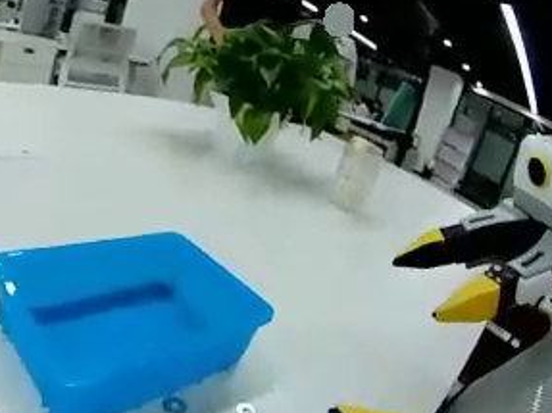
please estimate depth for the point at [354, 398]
31 cm
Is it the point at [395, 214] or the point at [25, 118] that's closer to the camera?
the point at [25, 118]
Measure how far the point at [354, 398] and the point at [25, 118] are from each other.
71 cm
